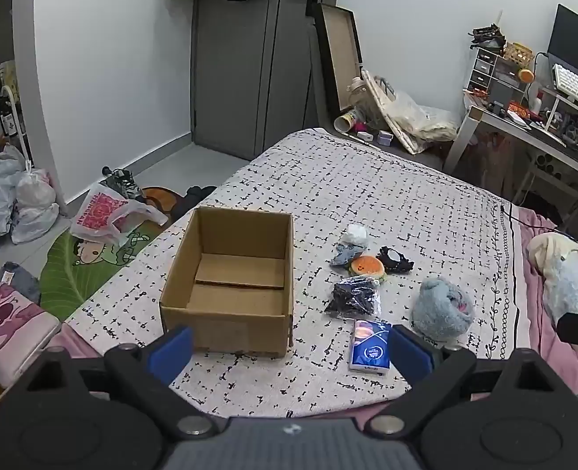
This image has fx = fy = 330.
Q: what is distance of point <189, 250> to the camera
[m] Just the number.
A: 0.460
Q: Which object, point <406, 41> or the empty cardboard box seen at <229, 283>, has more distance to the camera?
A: point <406, 41>
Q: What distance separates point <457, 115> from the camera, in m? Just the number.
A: 1.102
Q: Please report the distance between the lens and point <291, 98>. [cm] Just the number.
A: 148.2
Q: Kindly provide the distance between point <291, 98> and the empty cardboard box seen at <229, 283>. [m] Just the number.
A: 1.230
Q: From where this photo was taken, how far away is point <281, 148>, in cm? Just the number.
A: 86.5
